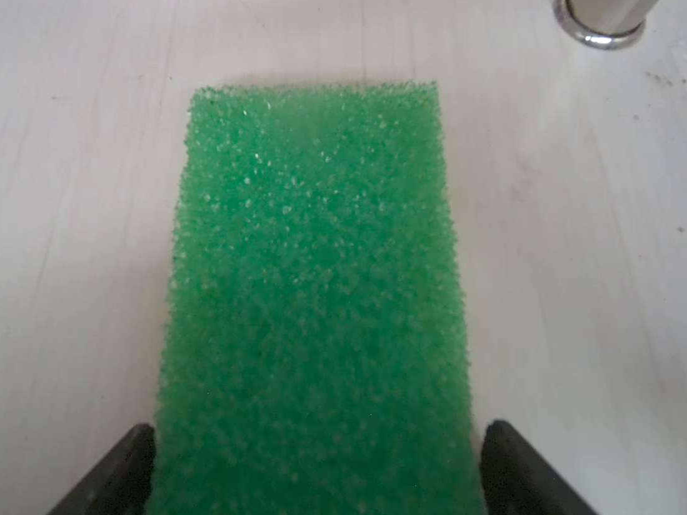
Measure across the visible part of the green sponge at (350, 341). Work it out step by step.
True size ≈ 6.4 cm
Endpoints: (167, 341), (465, 341)
Size in the image = 465 − 167 = 298 px
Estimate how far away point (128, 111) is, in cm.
13.8
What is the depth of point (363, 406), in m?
0.086
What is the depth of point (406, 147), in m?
0.108
